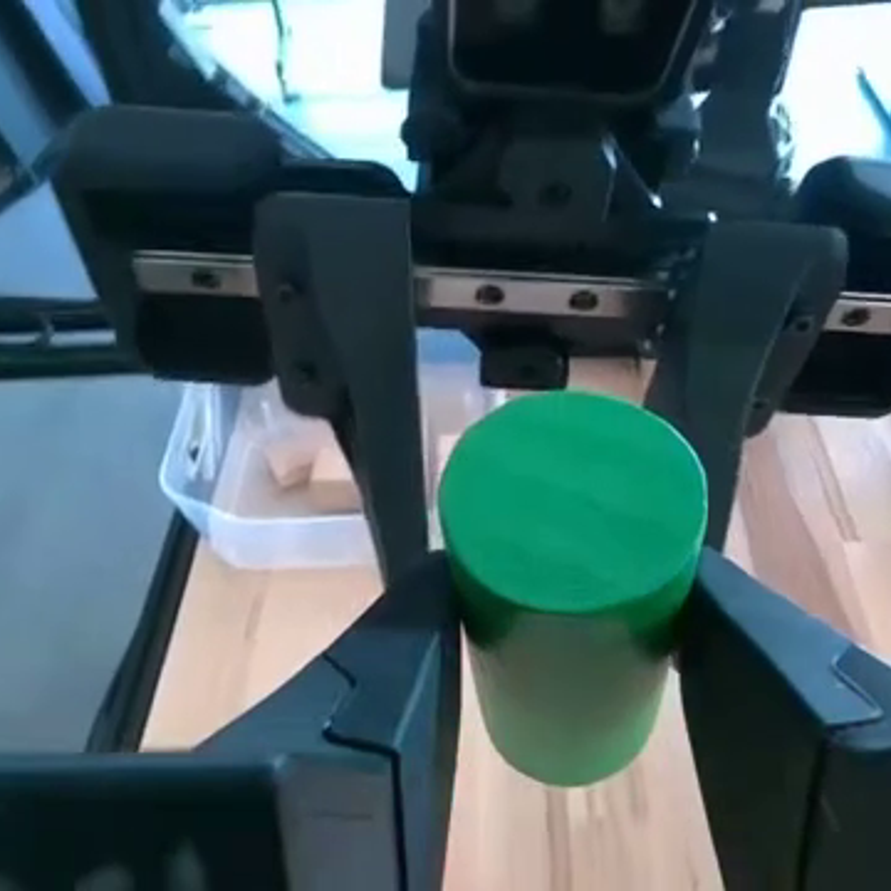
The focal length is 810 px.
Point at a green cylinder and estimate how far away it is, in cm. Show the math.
Pixel: (572, 498)
Edges: (451, 558), (674, 614)
Size in the image = √((674 − 451)² + (614 − 558)²) = 230 px
Real size ≈ 2.5 cm
Distance from the camera = focal length × real size ÷ size in the image = 810 × 2.5 ÷ 230 = 8.8 cm
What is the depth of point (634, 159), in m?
0.167
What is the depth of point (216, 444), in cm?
55.7
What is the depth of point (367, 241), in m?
0.143
